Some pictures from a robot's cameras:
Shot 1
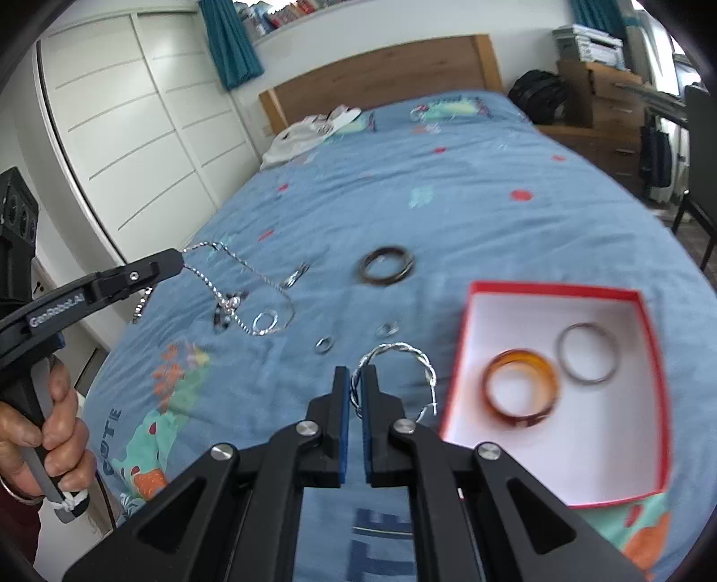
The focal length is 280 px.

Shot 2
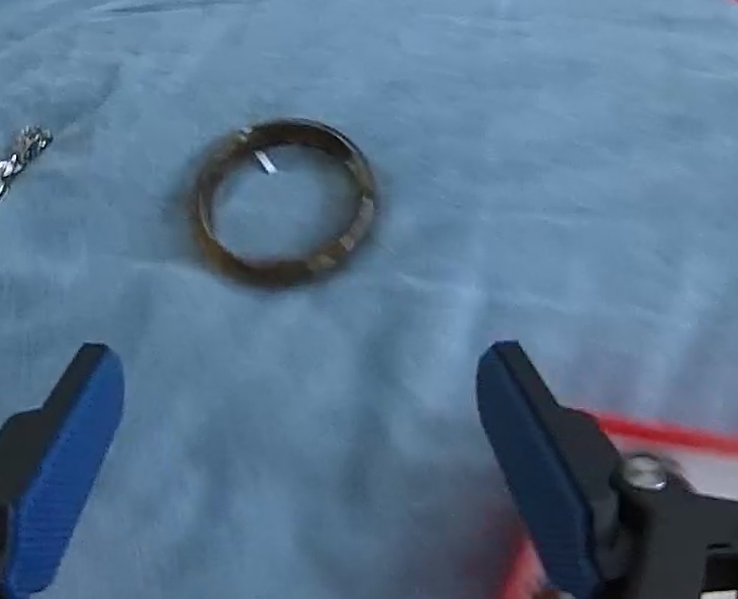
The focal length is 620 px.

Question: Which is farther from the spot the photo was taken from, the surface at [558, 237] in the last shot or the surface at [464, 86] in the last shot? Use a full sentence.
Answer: From the camera's viewpoint, the farther of the surface at [558, 237] in the last shot and the surface at [464, 86] in the last shot is the surface at [464, 86] in the last shot.

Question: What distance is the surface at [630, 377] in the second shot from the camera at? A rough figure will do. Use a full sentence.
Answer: The camera is separated from the surface at [630, 377] in the second shot by 0.20 metres.

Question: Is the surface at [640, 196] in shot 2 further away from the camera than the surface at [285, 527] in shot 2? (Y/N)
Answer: Y

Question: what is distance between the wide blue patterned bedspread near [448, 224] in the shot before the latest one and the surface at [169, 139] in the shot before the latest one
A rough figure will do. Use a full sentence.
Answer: Measured in 3D, the distance from the wide blue patterned bedspread near [448, 224] in the shot before the latest one to the surface at [169, 139] in the shot before the latest one is 1.55 metres.

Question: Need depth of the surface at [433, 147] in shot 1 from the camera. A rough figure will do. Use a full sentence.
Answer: The surface at [433, 147] in shot 1 lies at roughly 0.73 metres from the camera.

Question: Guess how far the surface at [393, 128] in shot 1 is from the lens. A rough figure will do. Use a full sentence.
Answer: Relative to the camera, the surface at [393, 128] in shot 1 sits at a depth of 1.09 metres.

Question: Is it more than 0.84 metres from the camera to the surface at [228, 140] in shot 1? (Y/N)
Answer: Y

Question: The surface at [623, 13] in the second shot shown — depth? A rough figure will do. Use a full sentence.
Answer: The distance from the camera to the surface at [623, 13] in the second shot shown comes out to 0.28 metres.

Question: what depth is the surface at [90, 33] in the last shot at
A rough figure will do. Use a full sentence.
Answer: Along the camera's viewing axis, the surface at [90, 33] in the last shot is 0.31 metres out.

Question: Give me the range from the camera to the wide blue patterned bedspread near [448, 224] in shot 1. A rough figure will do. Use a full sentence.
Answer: The camera is separated from the wide blue patterned bedspread near [448, 224] in shot 1 by 0.41 metres.

